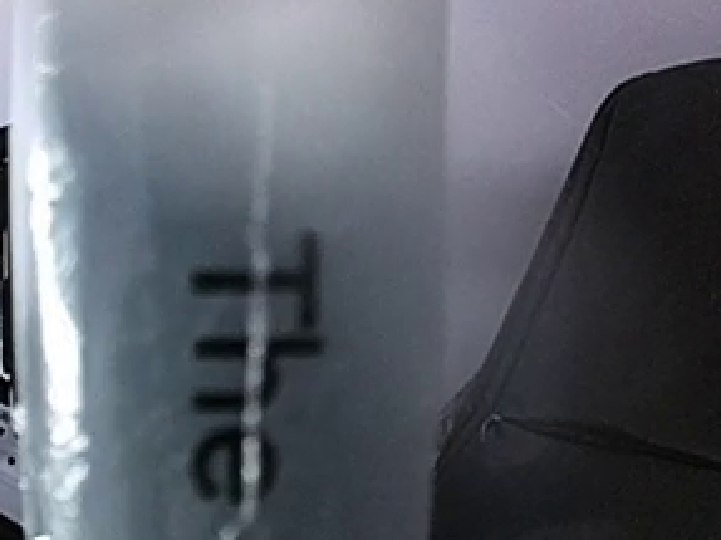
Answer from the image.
Taking depth into account, pixel (556, 169) and pixel (646, 337) are 31.3cm apart.
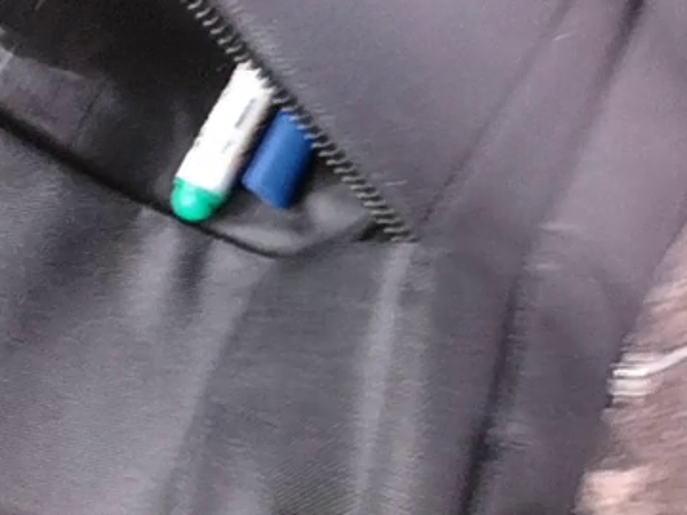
Taking depth into account, pixel (107, 500) and pixel (186, 350) are 5.3cm apart.
